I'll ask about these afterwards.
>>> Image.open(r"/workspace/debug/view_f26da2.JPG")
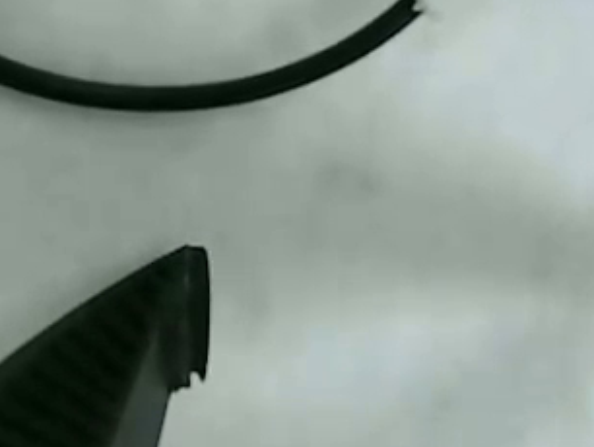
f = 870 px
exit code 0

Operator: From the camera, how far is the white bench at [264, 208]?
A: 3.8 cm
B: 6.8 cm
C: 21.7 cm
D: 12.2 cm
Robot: D
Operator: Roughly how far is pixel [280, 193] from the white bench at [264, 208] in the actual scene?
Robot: 0.3 cm
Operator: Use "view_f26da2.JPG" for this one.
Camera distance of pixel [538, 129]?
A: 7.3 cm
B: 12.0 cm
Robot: B
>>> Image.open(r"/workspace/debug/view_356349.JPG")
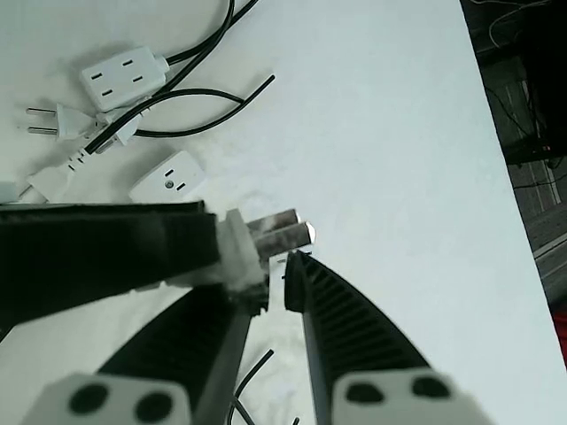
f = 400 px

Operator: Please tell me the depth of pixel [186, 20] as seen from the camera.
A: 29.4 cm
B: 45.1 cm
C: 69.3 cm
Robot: A
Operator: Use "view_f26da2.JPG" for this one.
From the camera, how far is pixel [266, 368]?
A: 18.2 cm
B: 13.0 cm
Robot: B
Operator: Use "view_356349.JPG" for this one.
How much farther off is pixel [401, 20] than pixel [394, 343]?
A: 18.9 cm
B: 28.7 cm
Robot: B
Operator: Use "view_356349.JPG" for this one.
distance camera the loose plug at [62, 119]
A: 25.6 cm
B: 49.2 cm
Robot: A
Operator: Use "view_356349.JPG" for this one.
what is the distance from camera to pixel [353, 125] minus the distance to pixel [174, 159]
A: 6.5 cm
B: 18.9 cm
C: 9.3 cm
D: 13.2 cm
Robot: A
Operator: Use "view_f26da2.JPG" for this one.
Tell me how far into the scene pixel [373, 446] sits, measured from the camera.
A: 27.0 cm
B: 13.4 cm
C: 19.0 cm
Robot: B
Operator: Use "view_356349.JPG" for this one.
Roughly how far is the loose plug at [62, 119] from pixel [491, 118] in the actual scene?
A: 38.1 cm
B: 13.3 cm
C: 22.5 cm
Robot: A
